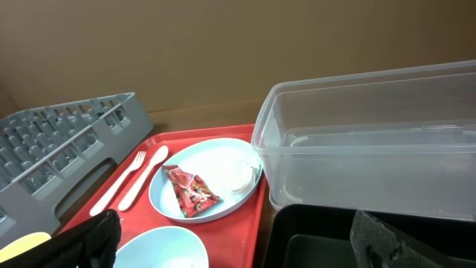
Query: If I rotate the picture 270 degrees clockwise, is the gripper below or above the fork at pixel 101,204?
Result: Above.
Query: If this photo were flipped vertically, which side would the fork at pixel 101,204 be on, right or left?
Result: Left.
